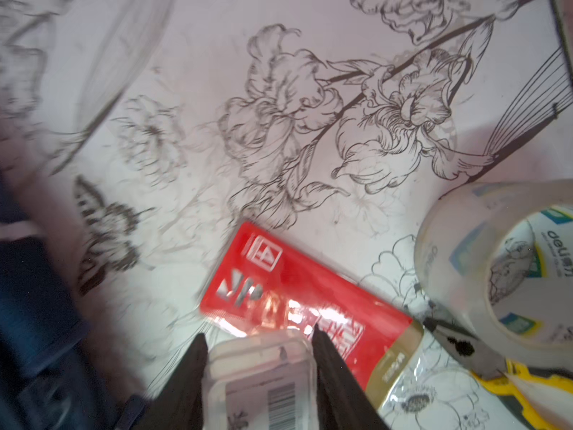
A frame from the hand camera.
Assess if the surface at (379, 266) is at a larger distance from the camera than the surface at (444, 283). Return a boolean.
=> True
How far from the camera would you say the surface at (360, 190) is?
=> 19.3 cm
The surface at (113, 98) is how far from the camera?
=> 17.1 cm
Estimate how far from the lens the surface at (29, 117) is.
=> 16.7 cm
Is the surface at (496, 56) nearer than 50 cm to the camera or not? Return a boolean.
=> True
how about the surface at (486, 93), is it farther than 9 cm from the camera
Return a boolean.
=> True
